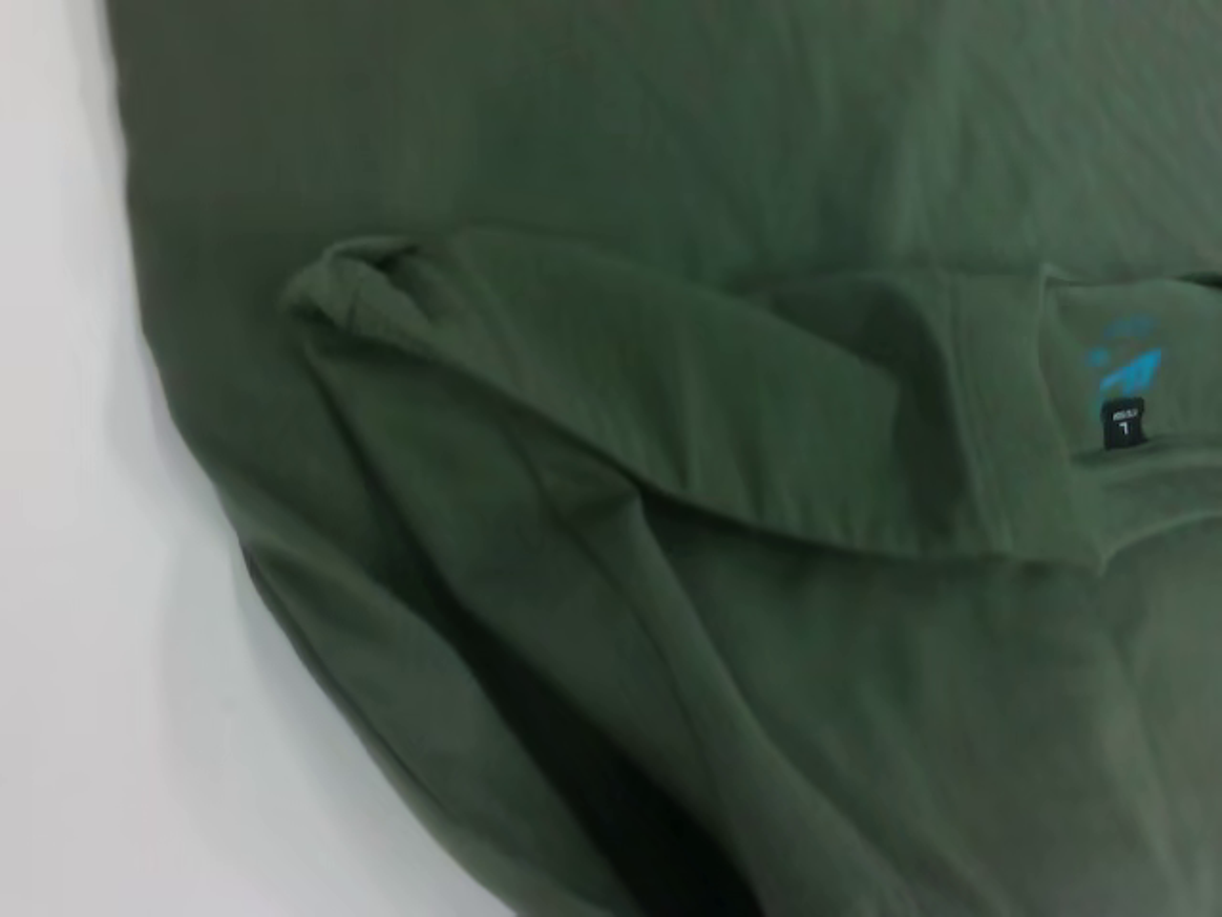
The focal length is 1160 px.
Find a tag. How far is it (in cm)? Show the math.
Position in the image: (1125, 425)
Edges: (1121, 397), (1127, 448)
Size in pixels = √((1127 − 1121)² + (448 − 397)²) = 51 px
Physical size ≈ 1.6 cm
Distance = focal length × physical size / size in pixels = 1160 × 1.6 / 51 = 36.4 cm
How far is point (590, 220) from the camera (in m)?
0.287
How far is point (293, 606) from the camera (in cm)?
21.7
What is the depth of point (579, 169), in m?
0.292
